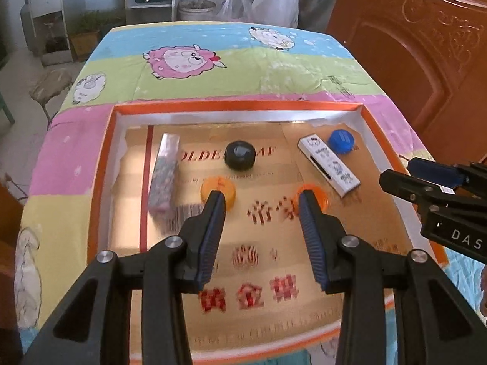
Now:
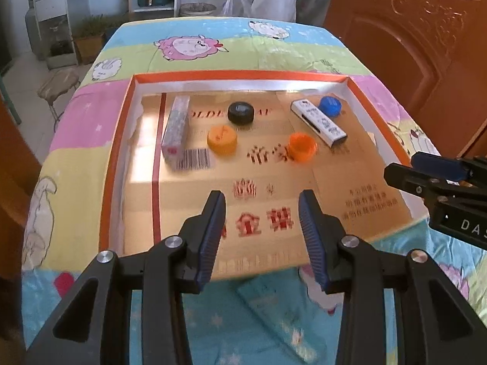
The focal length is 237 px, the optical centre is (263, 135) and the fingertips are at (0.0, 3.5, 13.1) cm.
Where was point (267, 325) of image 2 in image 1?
out of view
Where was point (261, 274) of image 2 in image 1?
[263, 354]
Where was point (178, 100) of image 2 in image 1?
[166, 140]
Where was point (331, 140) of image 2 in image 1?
[343, 190]
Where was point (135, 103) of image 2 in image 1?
[117, 140]
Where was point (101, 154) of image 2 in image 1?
[82, 205]
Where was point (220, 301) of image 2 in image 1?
out of view
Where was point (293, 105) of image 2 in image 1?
[301, 143]
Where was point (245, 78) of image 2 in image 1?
[245, 109]
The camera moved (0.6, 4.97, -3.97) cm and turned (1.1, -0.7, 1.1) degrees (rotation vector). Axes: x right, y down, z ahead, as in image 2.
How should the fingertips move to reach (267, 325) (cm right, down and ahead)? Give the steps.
In image 1: out of view, so can't triangulate
Depth by eye ~ 12.9 cm
Right of the camera ~ 0.2 cm
Down from the camera ~ 13.6 cm
Offset = (right, down, depth) - fingertips = (0.2, 13.6, 12.9) - (0.0, 3.5, 13.1) = (0.2, 10.1, -0.2) cm
Would the fingertips close on that exact spot? no
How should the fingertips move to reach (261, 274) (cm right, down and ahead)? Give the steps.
In image 1: (263, 354)
Lens distortion: too large to triangulate
Depth by eye ~ 15.6 cm
Right of the camera ~ -0.2 cm
Down from the camera ~ 10.4 cm
Offset = (right, down, depth) - fingertips = (-0.2, 10.4, 15.6) - (0.0, 3.5, 13.1) = (-0.2, 6.9, 2.5) cm
Would the fingertips close on that exact spot? no
